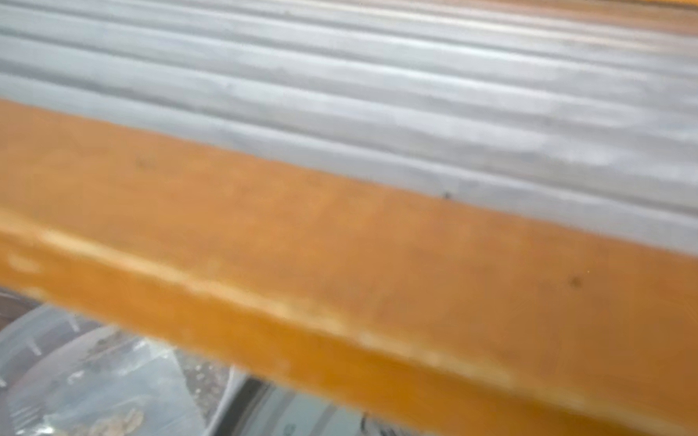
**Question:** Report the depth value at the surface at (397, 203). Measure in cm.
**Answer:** 4.9 centimetres

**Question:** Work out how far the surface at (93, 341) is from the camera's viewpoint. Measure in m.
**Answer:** 0.148 metres

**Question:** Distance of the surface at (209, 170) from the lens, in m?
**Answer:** 0.056 metres

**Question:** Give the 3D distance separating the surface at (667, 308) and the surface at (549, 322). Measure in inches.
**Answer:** 0.4 inches

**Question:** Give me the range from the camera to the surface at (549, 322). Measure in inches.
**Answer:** 1.5 inches

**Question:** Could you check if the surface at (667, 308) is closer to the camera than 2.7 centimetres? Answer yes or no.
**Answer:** no

